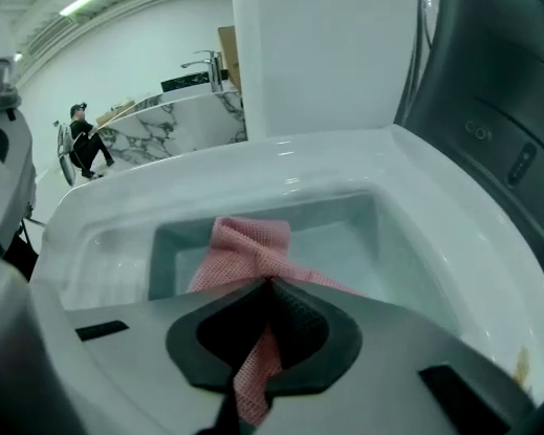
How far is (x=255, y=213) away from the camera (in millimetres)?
132

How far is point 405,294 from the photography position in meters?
0.106

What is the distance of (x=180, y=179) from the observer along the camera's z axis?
0.438 feet

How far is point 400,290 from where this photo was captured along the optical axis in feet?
0.361

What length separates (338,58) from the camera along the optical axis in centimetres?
12.7

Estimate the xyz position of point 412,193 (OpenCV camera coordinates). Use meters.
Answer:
(0.144, -0.021, 0.129)

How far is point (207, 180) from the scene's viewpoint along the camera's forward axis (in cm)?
13.5

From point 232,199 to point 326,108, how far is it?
0.178 m

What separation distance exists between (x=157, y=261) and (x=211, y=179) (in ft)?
0.282

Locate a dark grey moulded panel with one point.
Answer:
(508, 110)

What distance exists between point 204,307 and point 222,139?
496 millimetres

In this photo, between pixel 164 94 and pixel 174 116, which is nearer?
pixel 174 116

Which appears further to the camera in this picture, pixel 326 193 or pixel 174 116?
pixel 174 116

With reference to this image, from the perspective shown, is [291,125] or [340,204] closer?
[340,204]

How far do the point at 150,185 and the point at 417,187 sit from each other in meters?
0.276

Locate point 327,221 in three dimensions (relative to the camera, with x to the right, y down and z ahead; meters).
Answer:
(0.056, 0.005, 0.155)

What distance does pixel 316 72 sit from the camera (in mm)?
139

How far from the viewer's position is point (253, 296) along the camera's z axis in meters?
0.098
